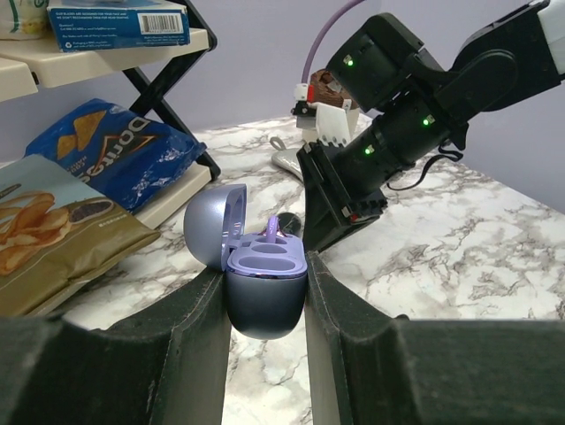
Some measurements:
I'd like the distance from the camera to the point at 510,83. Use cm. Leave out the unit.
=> 25.1
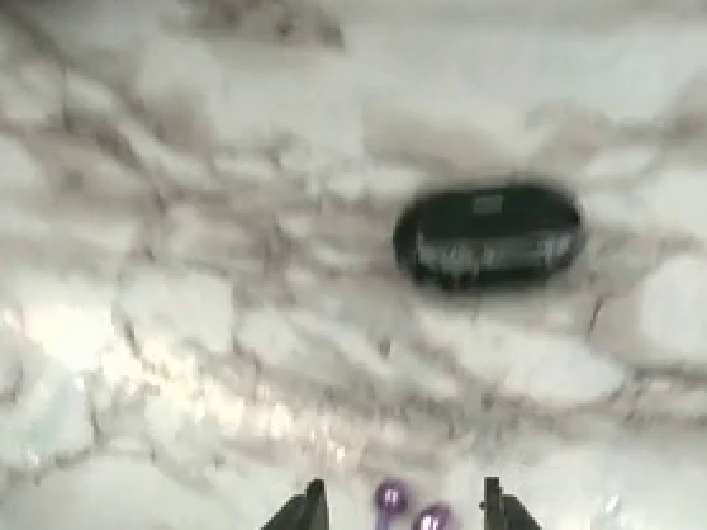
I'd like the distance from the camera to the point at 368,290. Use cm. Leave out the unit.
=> 36.3
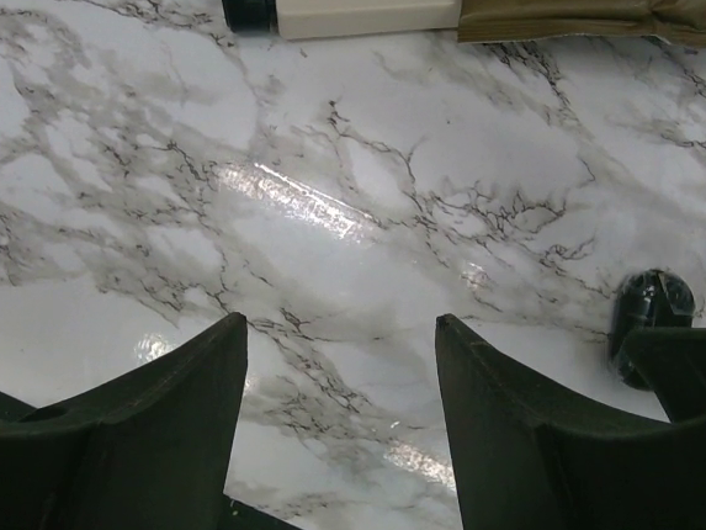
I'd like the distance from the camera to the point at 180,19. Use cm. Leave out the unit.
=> 27.1
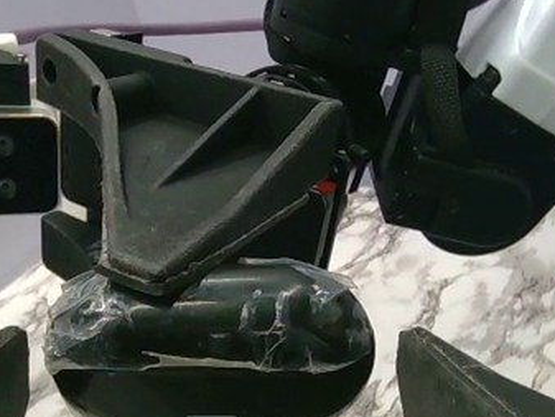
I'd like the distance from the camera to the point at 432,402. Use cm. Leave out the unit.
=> 12.1
